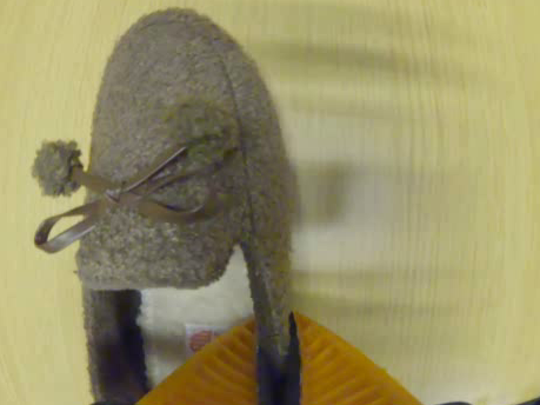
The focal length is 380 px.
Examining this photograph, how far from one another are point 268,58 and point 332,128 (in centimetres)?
5.7

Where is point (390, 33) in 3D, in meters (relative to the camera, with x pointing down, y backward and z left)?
(-0.112, -0.194, -0.071)

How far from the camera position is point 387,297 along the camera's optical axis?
7.70 inches

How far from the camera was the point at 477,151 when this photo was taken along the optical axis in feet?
0.640

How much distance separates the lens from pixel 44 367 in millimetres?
192

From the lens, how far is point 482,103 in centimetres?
19.4

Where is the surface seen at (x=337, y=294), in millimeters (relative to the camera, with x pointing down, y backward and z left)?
(57, -196, -35)

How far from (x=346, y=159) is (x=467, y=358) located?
0.535ft

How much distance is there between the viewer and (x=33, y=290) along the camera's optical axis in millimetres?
196

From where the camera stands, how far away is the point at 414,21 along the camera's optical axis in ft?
0.635

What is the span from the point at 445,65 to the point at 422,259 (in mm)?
131

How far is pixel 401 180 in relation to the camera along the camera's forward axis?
196 mm

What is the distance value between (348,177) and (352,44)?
0.288 ft

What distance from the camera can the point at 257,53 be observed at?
0.195 meters

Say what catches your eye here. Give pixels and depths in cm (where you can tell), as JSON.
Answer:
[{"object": "fuzzy brown shoe", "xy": [180, 124]}, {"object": "wooden table", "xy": [468, 78], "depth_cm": 19.4}]
